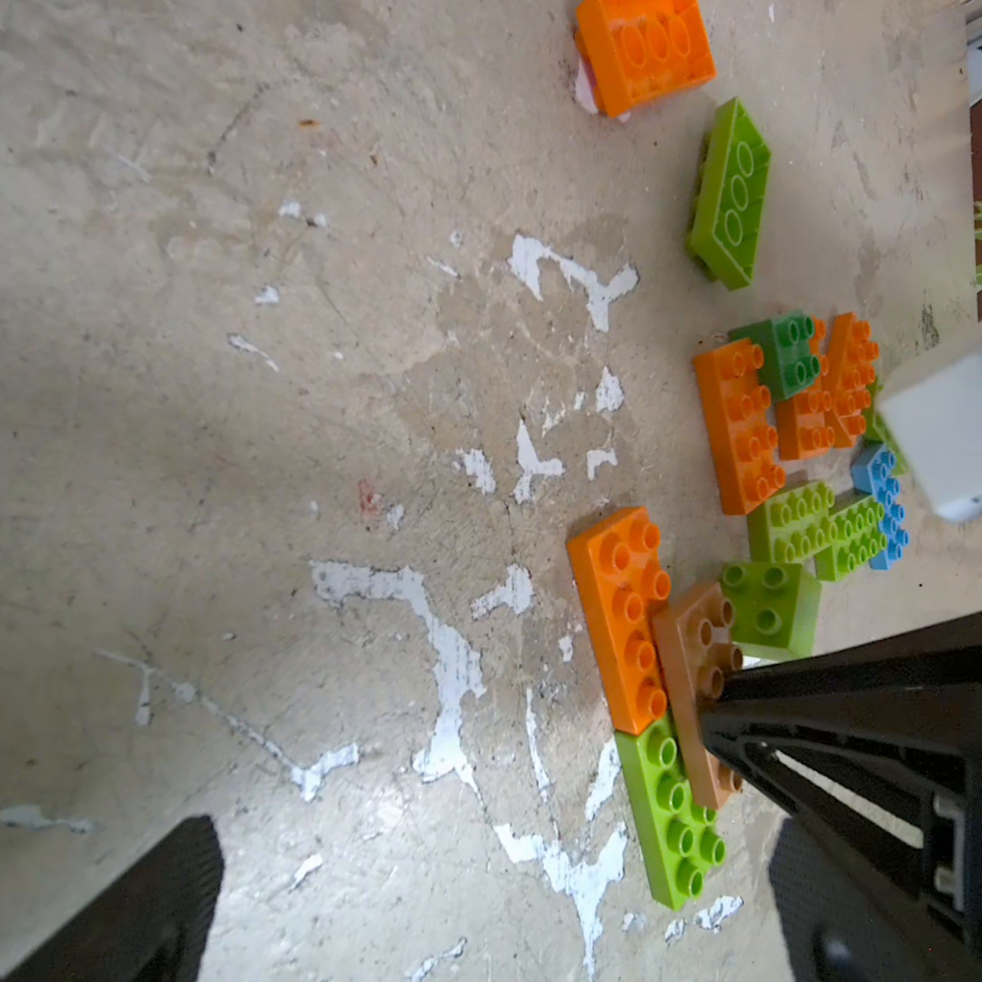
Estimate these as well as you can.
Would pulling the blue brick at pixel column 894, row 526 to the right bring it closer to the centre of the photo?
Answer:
No
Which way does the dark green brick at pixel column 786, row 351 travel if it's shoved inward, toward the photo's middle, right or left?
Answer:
Left
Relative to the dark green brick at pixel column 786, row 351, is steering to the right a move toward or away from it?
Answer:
Toward
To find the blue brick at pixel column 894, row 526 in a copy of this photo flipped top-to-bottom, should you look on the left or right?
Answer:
Right
